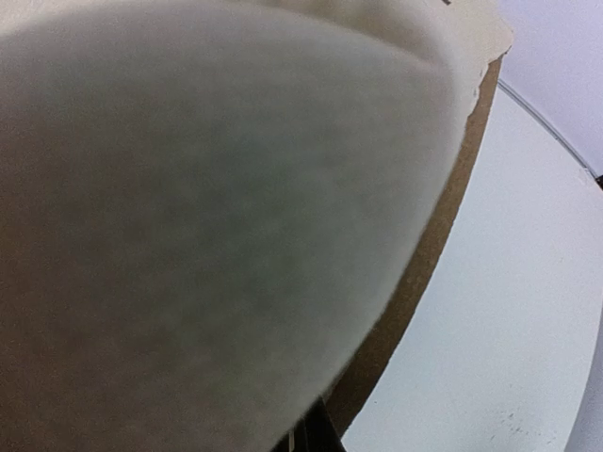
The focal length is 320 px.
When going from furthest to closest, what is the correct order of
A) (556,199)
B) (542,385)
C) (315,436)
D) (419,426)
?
(556,199)
(542,385)
(419,426)
(315,436)

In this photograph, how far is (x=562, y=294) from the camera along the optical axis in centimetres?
31.2

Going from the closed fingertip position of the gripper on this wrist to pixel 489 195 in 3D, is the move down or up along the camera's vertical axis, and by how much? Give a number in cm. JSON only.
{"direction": "up", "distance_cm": 8.7}

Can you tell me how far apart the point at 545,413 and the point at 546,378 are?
0.048m

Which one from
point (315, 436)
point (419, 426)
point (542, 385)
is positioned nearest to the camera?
point (315, 436)

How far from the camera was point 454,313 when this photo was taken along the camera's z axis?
273 mm

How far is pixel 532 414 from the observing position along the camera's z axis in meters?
0.262

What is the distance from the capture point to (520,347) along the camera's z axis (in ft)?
0.917

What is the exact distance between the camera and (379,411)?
0.236 meters

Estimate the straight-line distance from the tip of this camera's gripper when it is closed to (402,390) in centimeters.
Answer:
19.9

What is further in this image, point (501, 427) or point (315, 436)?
point (501, 427)

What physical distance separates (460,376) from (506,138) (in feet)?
0.983

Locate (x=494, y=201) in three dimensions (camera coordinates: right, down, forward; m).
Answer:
(0.225, -0.028, 0.318)

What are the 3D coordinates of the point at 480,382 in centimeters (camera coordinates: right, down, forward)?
(18.5, 15.5, 26.0)

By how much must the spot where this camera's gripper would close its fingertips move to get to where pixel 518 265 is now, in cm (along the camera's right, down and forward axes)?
(25.3, -0.9, 21.1)

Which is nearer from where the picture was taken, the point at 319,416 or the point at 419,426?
the point at 319,416

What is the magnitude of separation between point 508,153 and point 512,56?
0.176m

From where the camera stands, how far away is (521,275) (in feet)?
0.992

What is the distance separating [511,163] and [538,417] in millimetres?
319

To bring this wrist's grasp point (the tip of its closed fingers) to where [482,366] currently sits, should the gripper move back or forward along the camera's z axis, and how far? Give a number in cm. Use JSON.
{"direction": "forward", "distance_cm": 17.2}

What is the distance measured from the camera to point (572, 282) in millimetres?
322

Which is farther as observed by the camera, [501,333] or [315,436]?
[501,333]

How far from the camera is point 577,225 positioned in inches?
13.82

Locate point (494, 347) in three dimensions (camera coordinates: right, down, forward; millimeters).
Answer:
(204, 124, 273)

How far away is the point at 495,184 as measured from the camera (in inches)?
12.83

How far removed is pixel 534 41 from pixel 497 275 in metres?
0.348

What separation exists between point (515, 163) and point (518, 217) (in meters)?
0.077
